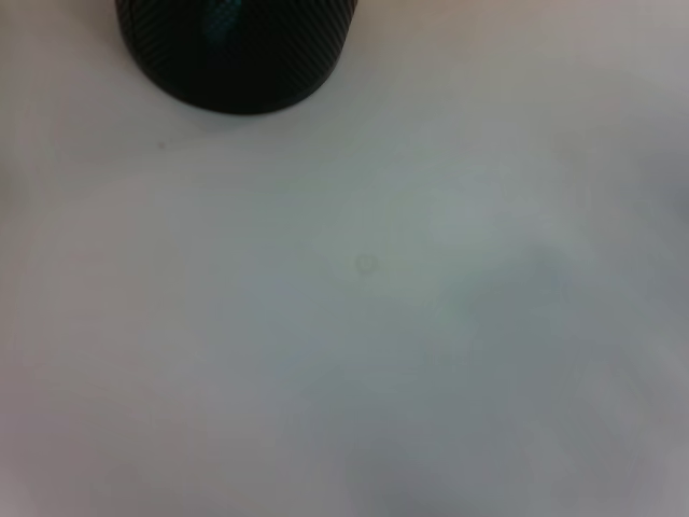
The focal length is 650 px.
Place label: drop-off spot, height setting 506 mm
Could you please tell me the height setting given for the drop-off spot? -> The height setting for the drop-off spot is 506 mm.
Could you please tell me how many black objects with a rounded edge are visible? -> There is one black object with a rounded edge.
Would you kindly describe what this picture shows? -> The picture shows a mostly bare, pale greyish surface, with part of a dark, finely textured object with a rounded end at the top edge, left of centre.
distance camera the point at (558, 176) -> about 239 mm
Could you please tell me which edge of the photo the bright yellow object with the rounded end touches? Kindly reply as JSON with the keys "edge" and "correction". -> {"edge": "top", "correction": "The object with the rounded end is black, not bright yellow."}
